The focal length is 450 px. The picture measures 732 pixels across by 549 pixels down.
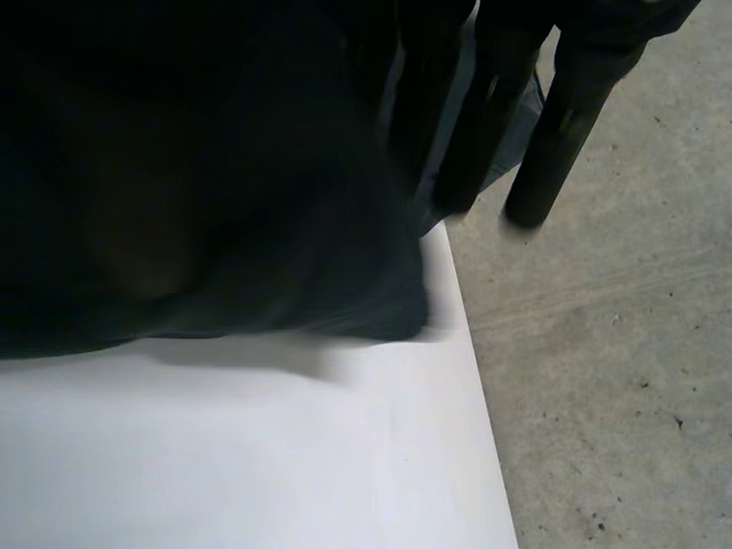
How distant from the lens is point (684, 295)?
0.43 metres

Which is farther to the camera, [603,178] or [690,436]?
[603,178]

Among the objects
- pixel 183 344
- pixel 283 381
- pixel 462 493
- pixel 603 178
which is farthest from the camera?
pixel 603 178

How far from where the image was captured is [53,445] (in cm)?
10.0

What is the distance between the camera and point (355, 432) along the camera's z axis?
21.6 cm

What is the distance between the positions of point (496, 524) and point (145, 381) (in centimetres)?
36.9

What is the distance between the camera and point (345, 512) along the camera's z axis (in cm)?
18.9

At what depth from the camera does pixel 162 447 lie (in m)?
0.12

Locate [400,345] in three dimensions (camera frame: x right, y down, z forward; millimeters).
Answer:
(26, 51, 305)

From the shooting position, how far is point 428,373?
339 millimetres

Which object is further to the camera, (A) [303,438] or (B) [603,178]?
(B) [603,178]

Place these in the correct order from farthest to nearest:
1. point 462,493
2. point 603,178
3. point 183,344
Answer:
point 603,178 > point 462,493 > point 183,344

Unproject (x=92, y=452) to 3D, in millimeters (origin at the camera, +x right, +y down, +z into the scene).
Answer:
(-65, 44, 107)

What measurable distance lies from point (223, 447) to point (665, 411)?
0.43 meters

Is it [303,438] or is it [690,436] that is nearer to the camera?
[303,438]

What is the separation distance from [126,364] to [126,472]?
0.03 meters

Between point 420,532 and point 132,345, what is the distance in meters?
0.20

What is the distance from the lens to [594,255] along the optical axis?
19.16 inches

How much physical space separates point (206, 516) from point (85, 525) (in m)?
0.04

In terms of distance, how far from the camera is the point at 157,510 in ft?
0.38

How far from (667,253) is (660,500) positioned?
0.23 metres

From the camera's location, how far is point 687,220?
1.488 ft

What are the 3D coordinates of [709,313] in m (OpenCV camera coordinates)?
(0.327, 0.040, 0.419)
